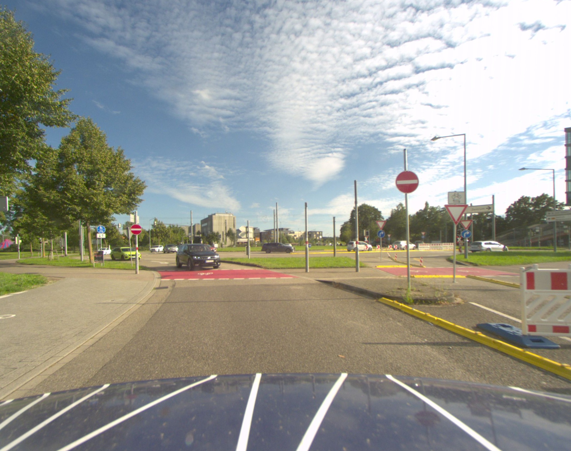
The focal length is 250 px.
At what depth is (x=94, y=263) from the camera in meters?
19.2

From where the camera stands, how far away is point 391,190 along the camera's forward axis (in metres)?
6.91

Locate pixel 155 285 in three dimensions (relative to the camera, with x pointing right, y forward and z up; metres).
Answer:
(-5.60, 10.13, -2.58)

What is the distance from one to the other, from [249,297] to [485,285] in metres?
8.33

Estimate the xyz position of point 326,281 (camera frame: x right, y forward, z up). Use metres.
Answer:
(1.68, 10.87, -2.41)

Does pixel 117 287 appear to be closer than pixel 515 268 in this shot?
Yes

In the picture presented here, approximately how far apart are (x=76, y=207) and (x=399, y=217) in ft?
262

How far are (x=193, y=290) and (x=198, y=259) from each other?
583 centimetres

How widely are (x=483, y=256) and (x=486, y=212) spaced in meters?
5.53

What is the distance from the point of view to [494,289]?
9.03m

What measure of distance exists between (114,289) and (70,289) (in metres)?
2.00

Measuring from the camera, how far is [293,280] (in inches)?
435

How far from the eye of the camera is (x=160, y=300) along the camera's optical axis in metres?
7.37

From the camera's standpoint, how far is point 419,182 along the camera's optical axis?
7162 millimetres

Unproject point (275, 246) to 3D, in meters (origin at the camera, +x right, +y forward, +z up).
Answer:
(-1.52, 34.15, -2.91)

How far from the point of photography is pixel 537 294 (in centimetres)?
389

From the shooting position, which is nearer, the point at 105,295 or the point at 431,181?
the point at 431,181

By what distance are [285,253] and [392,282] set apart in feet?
76.6

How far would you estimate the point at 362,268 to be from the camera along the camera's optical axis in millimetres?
15220

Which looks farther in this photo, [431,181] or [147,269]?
[147,269]

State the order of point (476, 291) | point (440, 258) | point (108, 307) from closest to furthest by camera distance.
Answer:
point (108, 307), point (476, 291), point (440, 258)

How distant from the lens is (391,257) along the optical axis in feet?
82.4

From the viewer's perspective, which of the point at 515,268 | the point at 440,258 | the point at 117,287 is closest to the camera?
the point at 117,287
